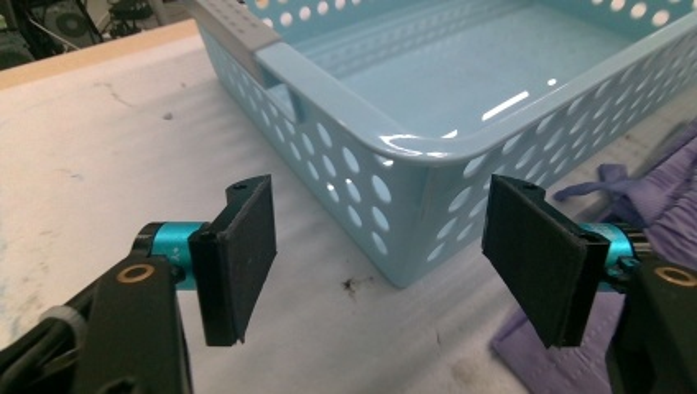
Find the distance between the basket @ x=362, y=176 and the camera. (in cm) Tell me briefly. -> Looking through the camera, the basket @ x=362, y=176 is about 11.3 cm away.
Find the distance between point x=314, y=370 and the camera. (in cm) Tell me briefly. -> Looking through the camera, point x=314, y=370 is about 12.4 cm away.
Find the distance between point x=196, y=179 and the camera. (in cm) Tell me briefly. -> Looking through the camera, point x=196, y=179 is about 18.2 cm away.
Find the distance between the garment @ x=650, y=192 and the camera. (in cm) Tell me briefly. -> Looking through the camera, the garment @ x=650, y=192 is about 13.6 cm away.
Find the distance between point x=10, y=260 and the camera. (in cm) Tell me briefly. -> Looking through the camera, point x=10, y=260 is about 15.3 cm away.
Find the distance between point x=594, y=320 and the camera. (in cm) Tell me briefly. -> Looking through the camera, point x=594, y=320 is about 11.1 cm away.
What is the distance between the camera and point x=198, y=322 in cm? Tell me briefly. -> Point x=198, y=322 sits 12.4 cm from the camera.
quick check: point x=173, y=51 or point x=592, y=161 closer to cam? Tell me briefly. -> Weighing point x=173, y=51 against point x=592, y=161 for camera distance, the nearer is point x=592, y=161.
